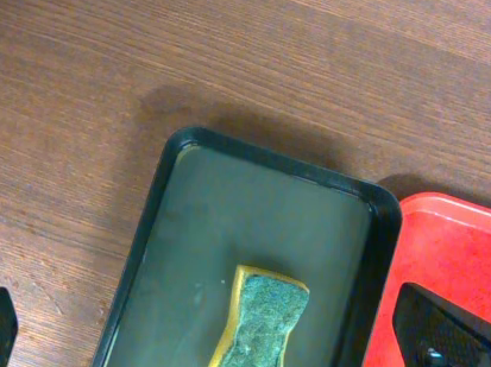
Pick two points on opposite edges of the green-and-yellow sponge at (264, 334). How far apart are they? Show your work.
Physical span ≈ 4.9 cm
Edges: (226, 323), (288, 341)
Span in the image = √((288 - 226)² + (341 - 323)²) = 65 px
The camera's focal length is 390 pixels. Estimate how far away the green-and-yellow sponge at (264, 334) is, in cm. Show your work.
Depth = focal length · physical span / span in the image = 390 · 4.9 / 65 = 29.4 cm
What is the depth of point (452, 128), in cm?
34.6
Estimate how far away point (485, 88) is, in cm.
35.3
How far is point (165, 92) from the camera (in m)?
0.339
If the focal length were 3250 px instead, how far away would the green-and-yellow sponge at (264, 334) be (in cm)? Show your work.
Depth = focal length · physical span / span in the image = 3250 · 4.9 / 65 = 245.0 cm
